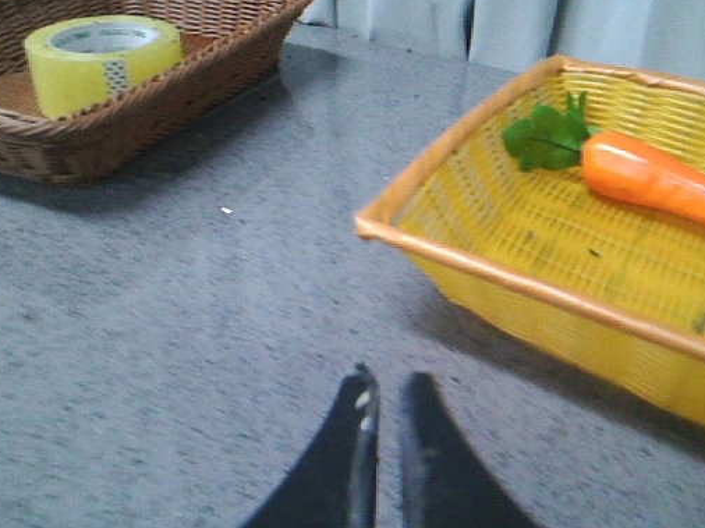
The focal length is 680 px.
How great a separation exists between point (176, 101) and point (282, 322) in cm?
20.9

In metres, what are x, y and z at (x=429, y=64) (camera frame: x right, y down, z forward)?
(0.076, -0.197, 0.665)

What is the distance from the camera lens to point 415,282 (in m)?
0.387

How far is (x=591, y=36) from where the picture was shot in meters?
0.626

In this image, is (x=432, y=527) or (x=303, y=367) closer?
(x=432, y=527)

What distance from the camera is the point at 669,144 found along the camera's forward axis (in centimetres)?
46.7

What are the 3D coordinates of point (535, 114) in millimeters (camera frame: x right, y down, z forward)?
(121, -98, 442)

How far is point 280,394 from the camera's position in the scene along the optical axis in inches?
12.59

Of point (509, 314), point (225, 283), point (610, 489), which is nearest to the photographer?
point (610, 489)

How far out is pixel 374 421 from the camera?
9.4 centimetres

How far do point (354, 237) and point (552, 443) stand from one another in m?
0.178

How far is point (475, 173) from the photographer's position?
405mm

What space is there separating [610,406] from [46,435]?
24.9 cm

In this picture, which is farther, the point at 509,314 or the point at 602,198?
the point at 602,198

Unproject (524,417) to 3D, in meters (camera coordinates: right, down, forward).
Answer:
(0.078, 0.069, 0.309)

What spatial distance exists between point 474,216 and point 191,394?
0.188 m

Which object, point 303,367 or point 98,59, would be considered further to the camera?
point 98,59

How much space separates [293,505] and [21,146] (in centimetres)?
40.6

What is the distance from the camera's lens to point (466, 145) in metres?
0.398

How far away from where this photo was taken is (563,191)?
0.457 meters

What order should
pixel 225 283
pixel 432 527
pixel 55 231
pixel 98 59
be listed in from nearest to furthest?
pixel 432 527 < pixel 225 283 < pixel 55 231 < pixel 98 59

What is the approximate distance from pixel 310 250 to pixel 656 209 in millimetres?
226

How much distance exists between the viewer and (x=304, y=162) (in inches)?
19.68
